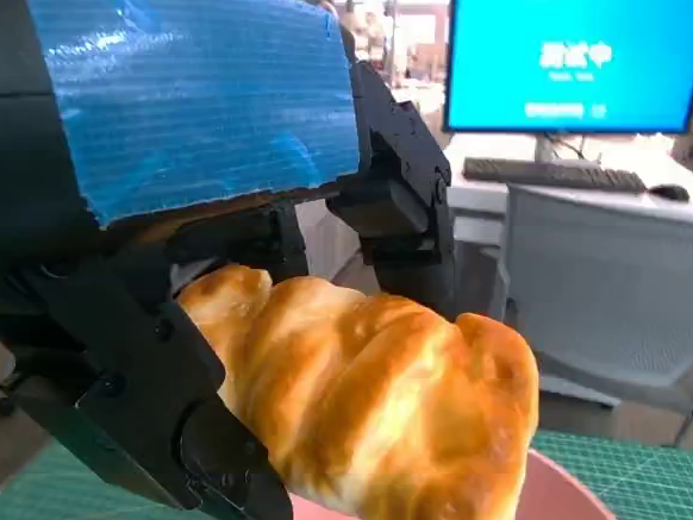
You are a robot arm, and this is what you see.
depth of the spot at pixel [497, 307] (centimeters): 104
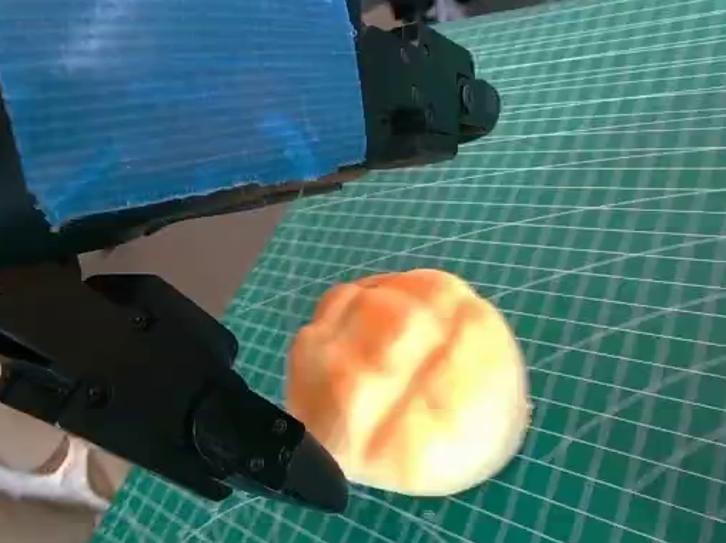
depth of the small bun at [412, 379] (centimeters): 16
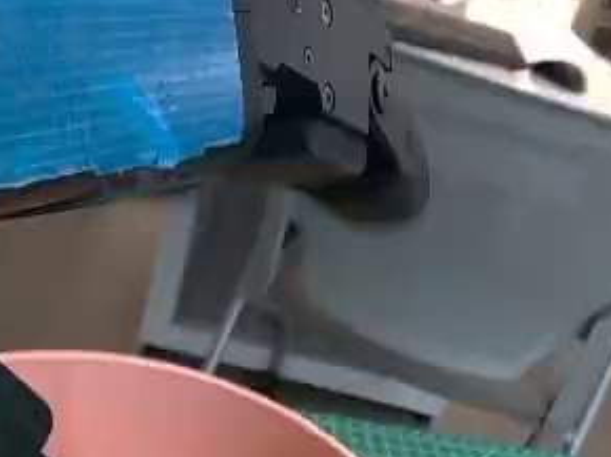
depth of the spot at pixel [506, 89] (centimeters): 91
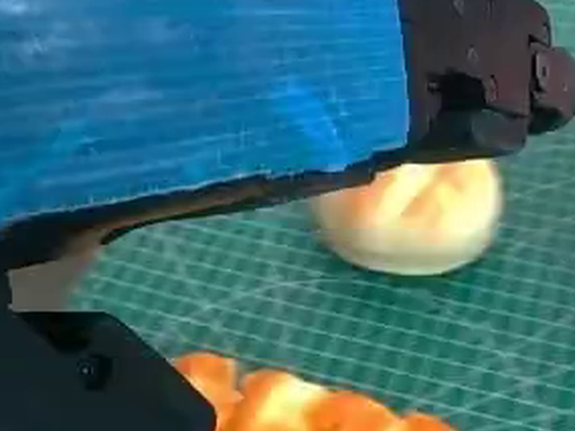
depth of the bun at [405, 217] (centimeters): 30
